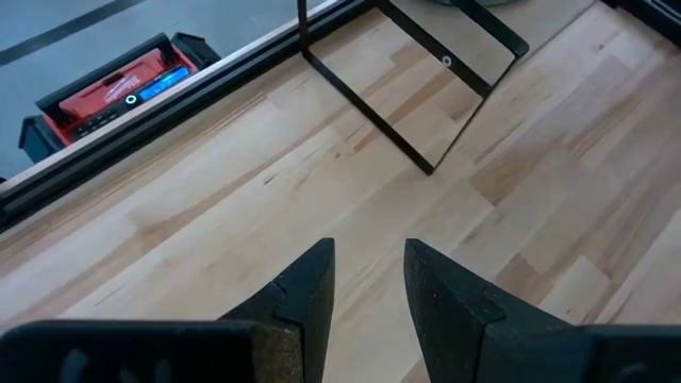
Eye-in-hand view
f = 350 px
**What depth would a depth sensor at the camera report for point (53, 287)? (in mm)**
287 millimeters

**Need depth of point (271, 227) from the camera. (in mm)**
322 millimeters

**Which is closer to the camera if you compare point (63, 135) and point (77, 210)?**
point (77, 210)

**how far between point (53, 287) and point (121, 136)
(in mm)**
144 millimeters

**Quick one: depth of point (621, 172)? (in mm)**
377 millimeters

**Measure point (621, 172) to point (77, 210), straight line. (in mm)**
557 millimeters

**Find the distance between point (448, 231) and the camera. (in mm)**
335 millimeters

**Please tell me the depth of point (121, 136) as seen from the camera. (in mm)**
328 millimeters

